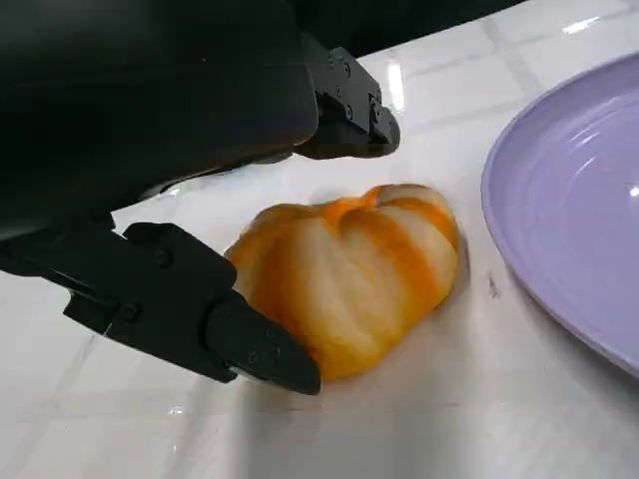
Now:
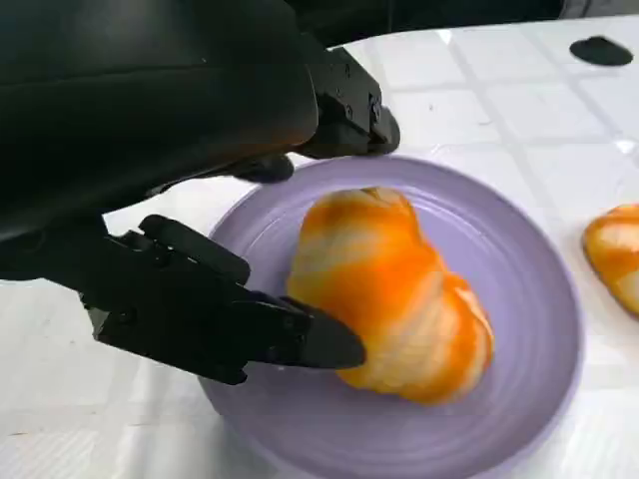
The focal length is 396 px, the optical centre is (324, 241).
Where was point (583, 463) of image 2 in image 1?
out of view
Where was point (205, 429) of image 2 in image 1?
[582, 428]
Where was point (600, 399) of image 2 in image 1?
out of view
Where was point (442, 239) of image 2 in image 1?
out of view
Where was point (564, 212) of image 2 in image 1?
out of view
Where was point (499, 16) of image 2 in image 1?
out of view
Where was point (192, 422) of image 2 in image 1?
[553, 416]
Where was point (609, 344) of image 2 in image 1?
out of view
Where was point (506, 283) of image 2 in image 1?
out of view
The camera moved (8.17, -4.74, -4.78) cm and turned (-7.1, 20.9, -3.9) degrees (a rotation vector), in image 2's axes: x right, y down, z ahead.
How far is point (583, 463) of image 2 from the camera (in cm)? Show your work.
Match in image 1: out of view, so can't triangulate
Depth: about 16.9 cm
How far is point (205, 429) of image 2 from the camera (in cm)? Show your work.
Match in image 1: (582, 428)
Lens distortion: small
Corrected for the turn = (582, 428) rotated by (7.1, -20.9, 3.9) degrees = (394, 360)
Shift in x = 394 - 205 = 189 px
Pixels from centre = 394 - 324 = 70 px
Depth = (focal length * move right - pixels from centre * move ahead) / shift = (396 * 8.17 - 70 * (-4.78)) / 189 = (3235.32 - (-334.6)) / 189 = 3569.92 / 189 = 18.9 cm
